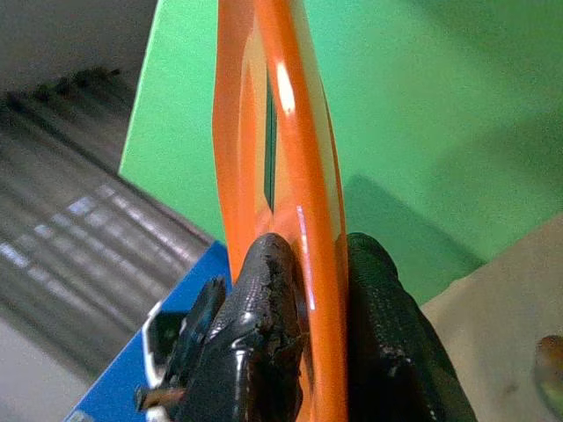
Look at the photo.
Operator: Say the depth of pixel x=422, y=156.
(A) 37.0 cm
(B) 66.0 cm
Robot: A
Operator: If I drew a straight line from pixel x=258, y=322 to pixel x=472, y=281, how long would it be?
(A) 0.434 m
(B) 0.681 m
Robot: A
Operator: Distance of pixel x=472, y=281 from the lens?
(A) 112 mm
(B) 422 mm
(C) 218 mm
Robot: B
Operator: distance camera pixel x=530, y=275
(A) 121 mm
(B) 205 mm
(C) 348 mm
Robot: C
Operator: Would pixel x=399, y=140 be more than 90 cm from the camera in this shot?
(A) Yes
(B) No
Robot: B
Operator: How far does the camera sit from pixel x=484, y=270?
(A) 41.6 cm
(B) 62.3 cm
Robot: A
